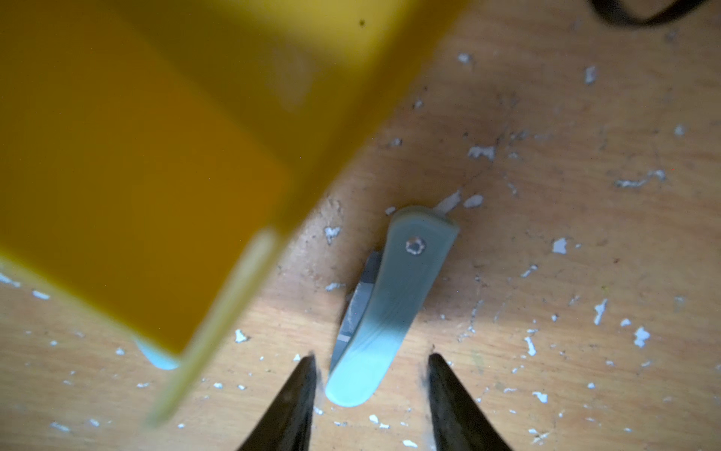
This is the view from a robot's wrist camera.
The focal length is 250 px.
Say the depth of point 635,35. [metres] About 0.066 metres
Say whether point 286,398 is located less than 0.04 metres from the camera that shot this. No
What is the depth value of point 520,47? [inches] About 2.7 inches
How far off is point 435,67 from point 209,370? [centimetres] About 16.0 centimetres
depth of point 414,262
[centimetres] About 8.7 centimetres
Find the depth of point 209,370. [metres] About 0.129 metres
